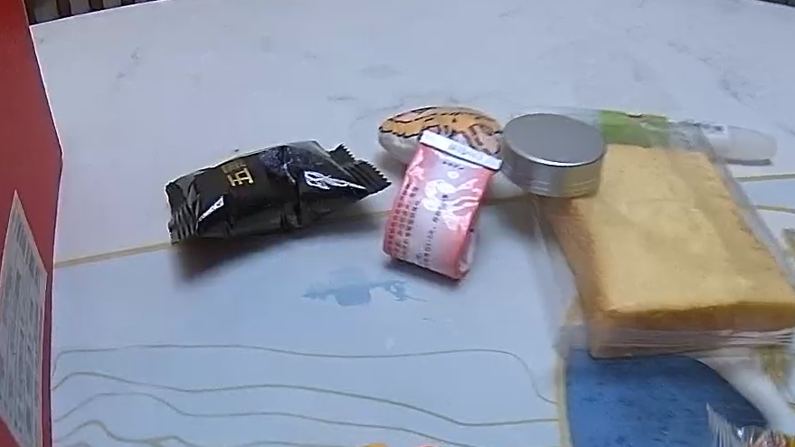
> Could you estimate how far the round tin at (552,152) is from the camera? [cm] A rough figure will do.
24 cm.
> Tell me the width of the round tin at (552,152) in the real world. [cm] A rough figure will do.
4 cm.
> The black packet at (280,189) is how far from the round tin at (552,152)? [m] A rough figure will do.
0.10 m.
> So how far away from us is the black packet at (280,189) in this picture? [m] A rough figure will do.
0.24 m.
